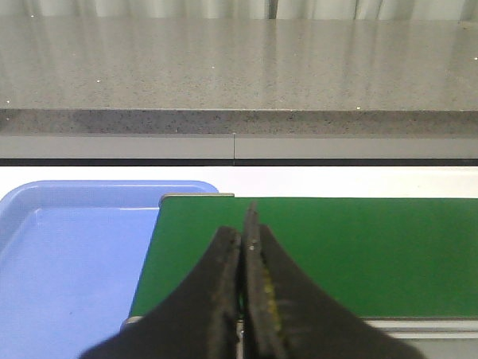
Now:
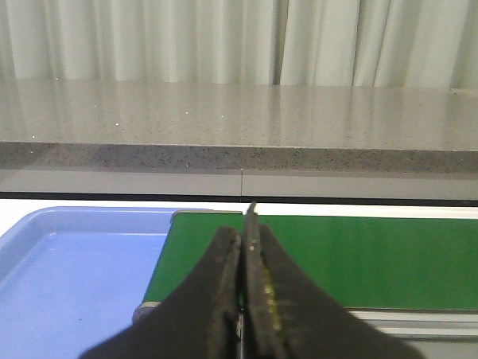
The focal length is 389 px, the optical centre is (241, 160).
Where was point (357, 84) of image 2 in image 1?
[360, 17]
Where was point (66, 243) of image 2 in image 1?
[54, 221]
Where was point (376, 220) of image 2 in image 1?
[374, 202]
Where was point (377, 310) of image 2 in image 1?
[372, 318]
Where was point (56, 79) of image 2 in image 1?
[30, 18]
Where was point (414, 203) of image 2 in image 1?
[414, 163]
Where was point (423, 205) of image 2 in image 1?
[423, 165]
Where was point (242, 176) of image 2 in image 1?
[234, 139]
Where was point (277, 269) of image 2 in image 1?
on the gripper
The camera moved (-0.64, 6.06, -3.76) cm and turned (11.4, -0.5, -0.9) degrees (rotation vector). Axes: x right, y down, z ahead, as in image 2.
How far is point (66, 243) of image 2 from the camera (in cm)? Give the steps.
Same point in image 1: (54, 221)
Lens distortion: small
With the camera's turn undone = (54, 221) rotated by (-11.4, 0.5, 0.9) degrees = (47, 300)
Shift in y = 300 - 243 = 57 px
Pixels from centre = 300 - 160 = 140 px
Depth = (focal length · move down - pixels from centre · move ahead) / shift = (389 · 6.06 - 140 · (-3.76)) / 57 = (2357.34 - (-526.4)) / 57 = 2883.74 / 57 = 50.6 cm
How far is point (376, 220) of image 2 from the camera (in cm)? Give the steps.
Same point in image 1: (374, 202)
Lens distortion: small
With the camera's turn undone = (374, 202) rotated by (-11.4, 0.5, 0.9) degrees = (382, 286)
Shift in y = 286 - 220 = 66 px
Pixels from centre = 286 - 160 = 126 px
Depth = (focal length · move down - pixels from centre · move ahead) / shift = (389 · 6.06 - 126 · (-3.76)) / 66 = (2357.34 - (-473.76)) / 66 = 2831.1 / 66 = 42.9 cm
